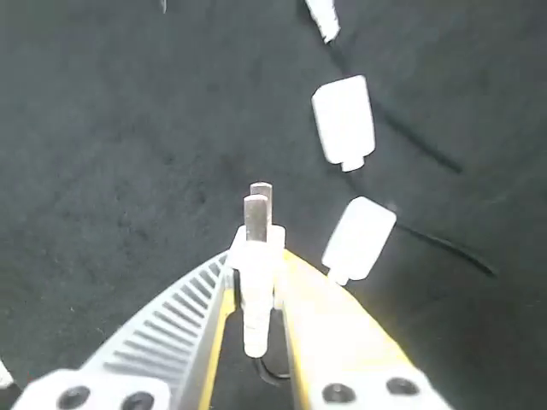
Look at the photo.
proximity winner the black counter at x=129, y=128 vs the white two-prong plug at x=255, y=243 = white two-prong plug
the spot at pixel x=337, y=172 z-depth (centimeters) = 27
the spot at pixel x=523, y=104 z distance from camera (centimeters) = 27
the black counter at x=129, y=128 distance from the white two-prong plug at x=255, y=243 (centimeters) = 19
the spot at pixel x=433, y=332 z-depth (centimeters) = 27
